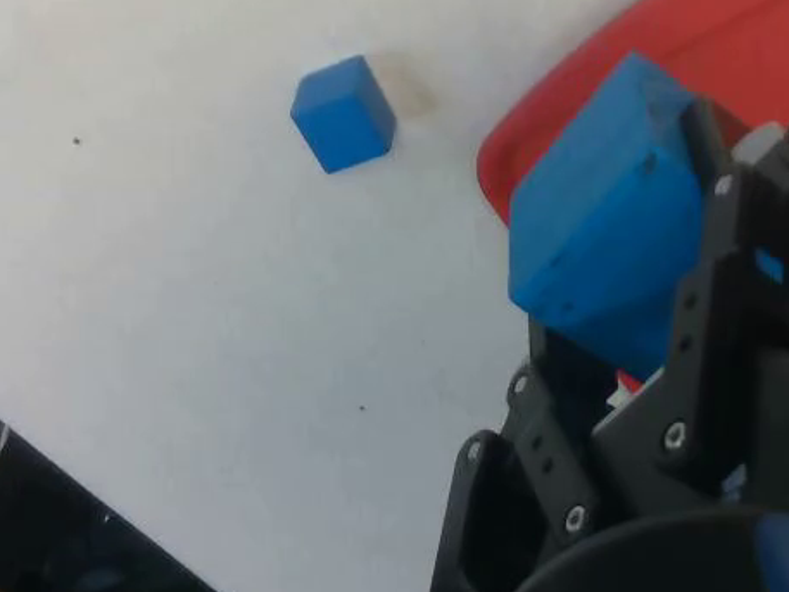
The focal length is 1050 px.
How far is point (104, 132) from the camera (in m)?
0.444
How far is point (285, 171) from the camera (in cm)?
45.0
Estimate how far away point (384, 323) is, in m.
0.503
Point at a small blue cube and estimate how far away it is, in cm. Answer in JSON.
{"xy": [342, 114], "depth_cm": 39.7}
